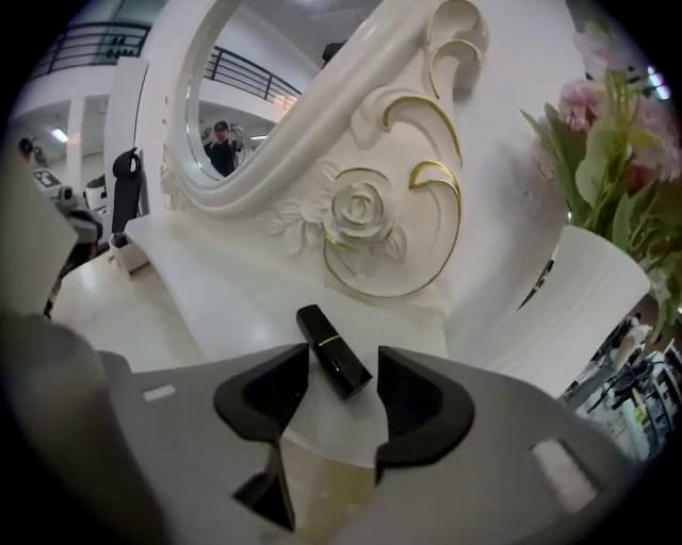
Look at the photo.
Prompt: Hey, which is nearer the camera, the black lipstick at x=333, y=346 or pixel x=382, y=257?
Response: The nearer one is the black lipstick at x=333, y=346.

Prompt: What depth does the camera see pixel x=345, y=120 at (inches)?
Response: Estimated at 4.1 inches.

Prompt: What's the camera's distance to pixel x=238, y=223 (inches)?
Response: 7.9 inches.

Prompt: How do pixel x=395, y=280 and pixel x=407, y=175 compare, which is closer to the camera?
Response: That's pixel x=407, y=175.

Prompt: Find the distance between pixel x=371, y=316 and the camera. Measure in inches.
Response: Estimated at 5.9 inches.

Prompt: Depth reading at pixel x=356, y=269 (inches)?
Response: Roughly 6.3 inches from the viewpoint.

